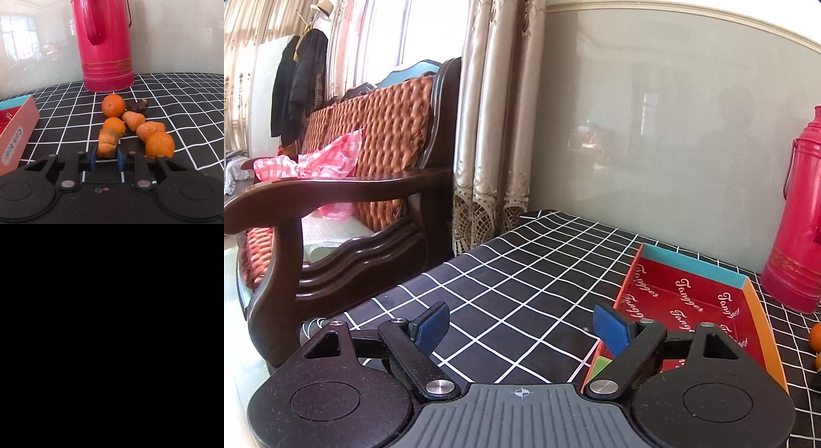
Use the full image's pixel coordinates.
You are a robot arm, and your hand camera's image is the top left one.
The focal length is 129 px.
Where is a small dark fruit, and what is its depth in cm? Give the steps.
Location: (140, 106)
Edges: (126, 106), (148, 106)
Apparent span = 148 - 126 = 22 px
Physical span ≈ 3.6 cm
Depth = focal length * physical span / apparent span = 129 * 3.6 / 22 = 21.1 cm
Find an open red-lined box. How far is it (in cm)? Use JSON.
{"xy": [21, 123], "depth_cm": 18.0}
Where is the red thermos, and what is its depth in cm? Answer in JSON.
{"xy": [105, 45], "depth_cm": 25.7}
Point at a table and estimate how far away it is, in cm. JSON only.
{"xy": [196, 106], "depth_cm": 22.3}
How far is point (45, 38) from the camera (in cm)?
35.5
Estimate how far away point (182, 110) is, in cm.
21.7
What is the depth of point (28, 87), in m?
0.448
